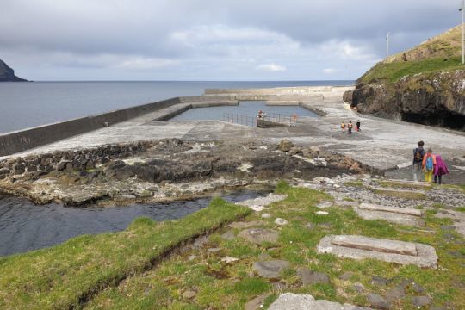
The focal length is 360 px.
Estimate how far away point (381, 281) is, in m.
7.137
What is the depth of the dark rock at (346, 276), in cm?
734.4
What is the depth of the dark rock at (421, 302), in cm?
641.8
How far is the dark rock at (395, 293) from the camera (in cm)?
669.9
